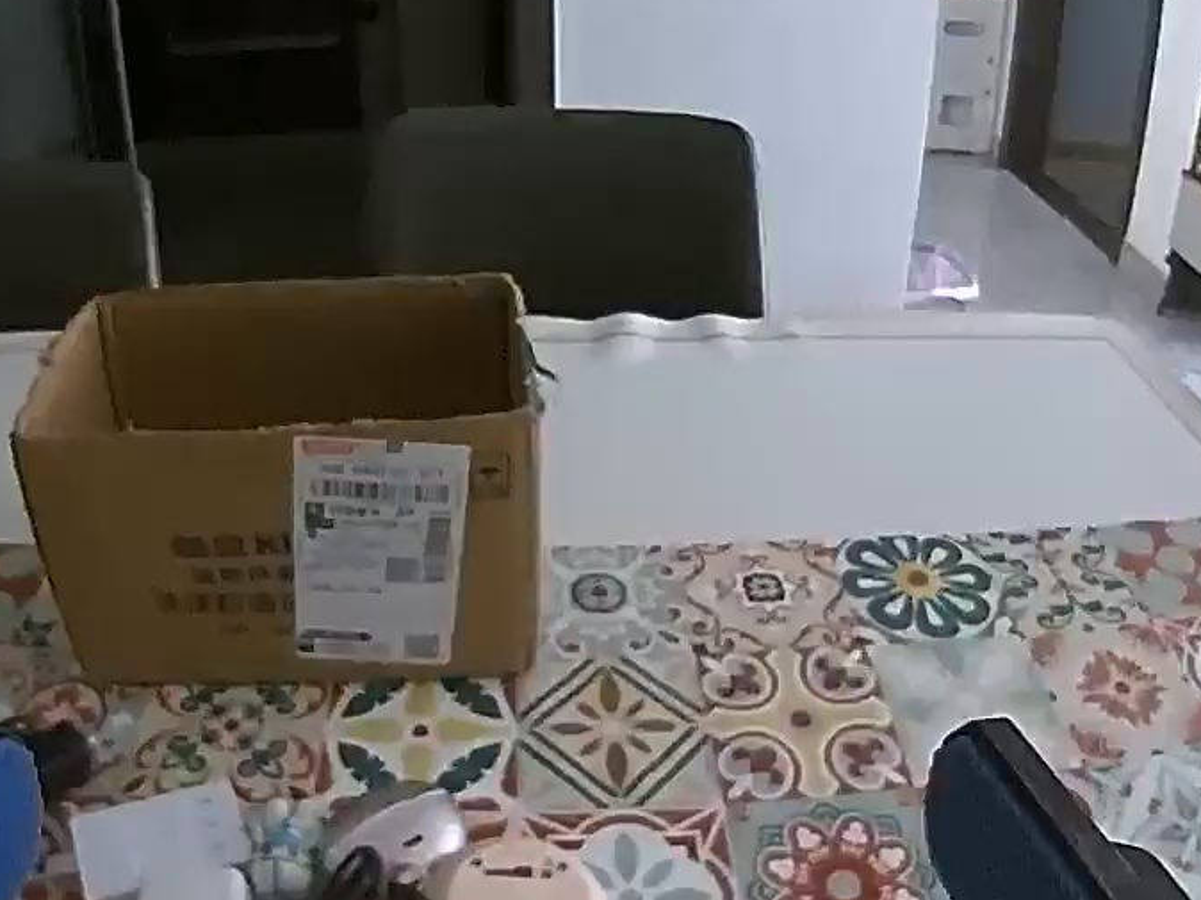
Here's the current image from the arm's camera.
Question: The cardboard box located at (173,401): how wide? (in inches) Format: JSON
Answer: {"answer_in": 9.2}

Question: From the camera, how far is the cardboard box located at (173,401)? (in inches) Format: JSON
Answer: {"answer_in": 24.4}

